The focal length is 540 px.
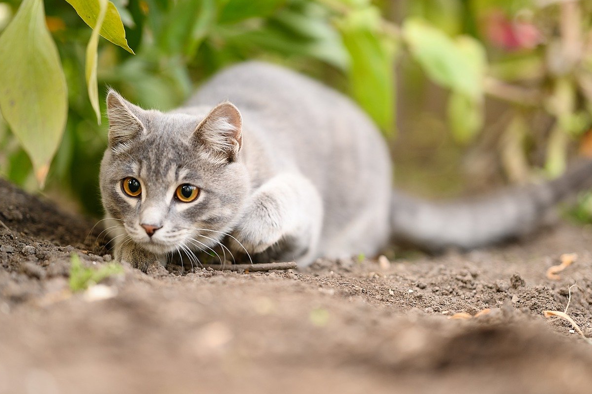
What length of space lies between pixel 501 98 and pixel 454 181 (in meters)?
1.14

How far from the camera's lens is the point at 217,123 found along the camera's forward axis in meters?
2.19

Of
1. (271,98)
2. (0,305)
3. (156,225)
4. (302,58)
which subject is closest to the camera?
(0,305)

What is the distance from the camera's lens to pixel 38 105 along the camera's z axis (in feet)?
5.67

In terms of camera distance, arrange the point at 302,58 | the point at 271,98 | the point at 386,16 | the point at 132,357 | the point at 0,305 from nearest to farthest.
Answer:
the point at 132,357
the point at 0,305
the point at 271,98
the point at 302,58
the point at 386,16

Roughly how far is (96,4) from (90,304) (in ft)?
3.66

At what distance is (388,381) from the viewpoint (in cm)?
114

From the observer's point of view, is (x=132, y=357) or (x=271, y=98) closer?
(x=132, y=357)

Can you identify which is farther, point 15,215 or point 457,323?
point 15,215

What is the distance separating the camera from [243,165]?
2.36m

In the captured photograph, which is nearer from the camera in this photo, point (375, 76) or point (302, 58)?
point (375, 76)

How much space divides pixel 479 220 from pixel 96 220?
2330 millimetres

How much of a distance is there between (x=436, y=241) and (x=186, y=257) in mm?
1779

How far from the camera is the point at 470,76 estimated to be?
12.0ft

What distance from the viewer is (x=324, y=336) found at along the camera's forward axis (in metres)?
1.28

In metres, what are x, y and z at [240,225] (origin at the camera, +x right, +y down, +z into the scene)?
(-0.23, 0.12, 2.28)

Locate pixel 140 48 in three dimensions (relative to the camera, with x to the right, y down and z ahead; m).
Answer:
(-0.87, -0.83, 3.03)

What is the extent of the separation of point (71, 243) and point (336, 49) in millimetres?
2199

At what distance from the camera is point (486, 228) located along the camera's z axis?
3.47m

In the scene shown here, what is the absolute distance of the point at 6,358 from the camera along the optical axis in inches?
43.4

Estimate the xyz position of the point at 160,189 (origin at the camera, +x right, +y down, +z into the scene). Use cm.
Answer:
(-53, -3, 210)

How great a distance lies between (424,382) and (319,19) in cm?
297

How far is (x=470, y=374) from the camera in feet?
3.91
